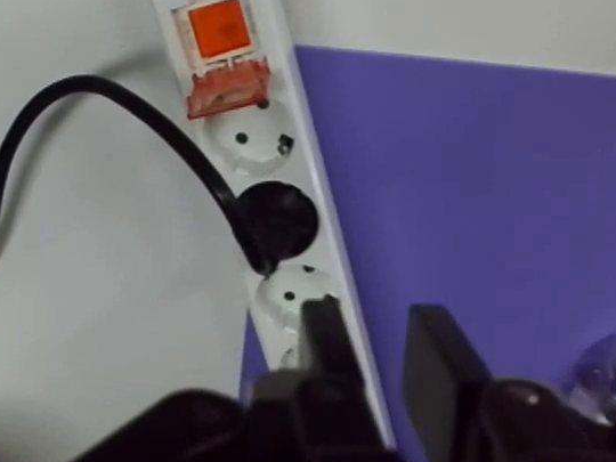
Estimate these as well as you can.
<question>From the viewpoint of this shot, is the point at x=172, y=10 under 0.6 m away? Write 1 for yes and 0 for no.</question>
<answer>1</answer>
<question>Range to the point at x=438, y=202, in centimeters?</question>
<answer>42.1 cm</answer>
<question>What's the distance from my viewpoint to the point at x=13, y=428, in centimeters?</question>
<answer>48.7 cm</answer>
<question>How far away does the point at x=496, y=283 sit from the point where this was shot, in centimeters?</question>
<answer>44.1 cm</answer>
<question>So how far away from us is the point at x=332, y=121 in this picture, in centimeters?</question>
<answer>40.3 cm</answer>
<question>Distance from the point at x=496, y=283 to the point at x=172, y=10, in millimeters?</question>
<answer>216 mm</answer>
